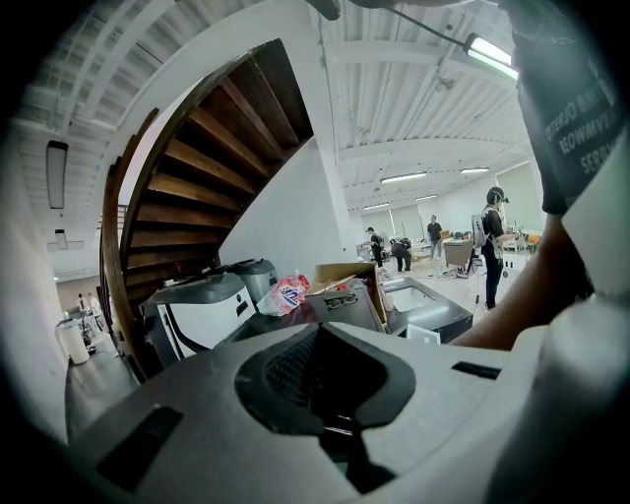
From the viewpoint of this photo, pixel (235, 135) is 1.03 m away.
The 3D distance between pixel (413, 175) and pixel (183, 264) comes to 4.55 m.
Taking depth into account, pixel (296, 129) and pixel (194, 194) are 1.36 m apart.
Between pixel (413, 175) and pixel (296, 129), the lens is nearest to pixel (296, 129).
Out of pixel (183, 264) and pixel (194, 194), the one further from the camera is pixel (183, 264).
